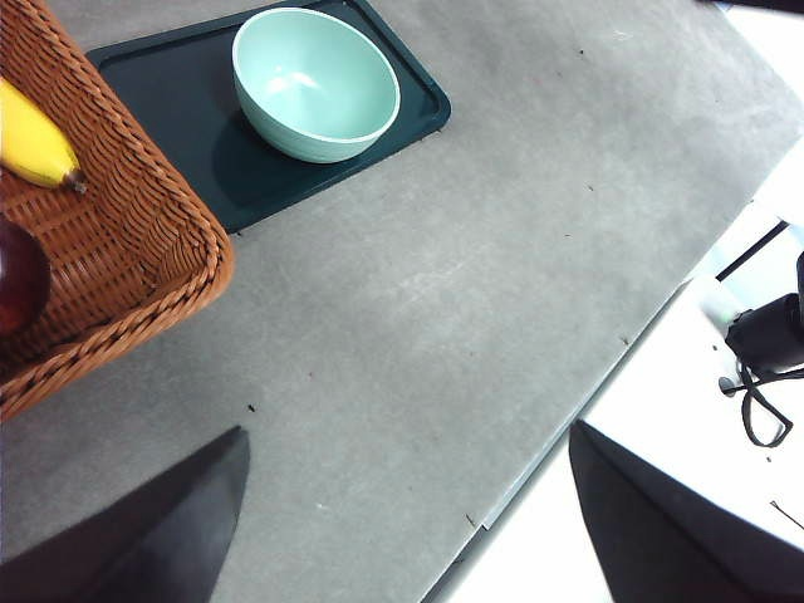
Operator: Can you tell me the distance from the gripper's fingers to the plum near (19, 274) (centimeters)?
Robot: 24.7
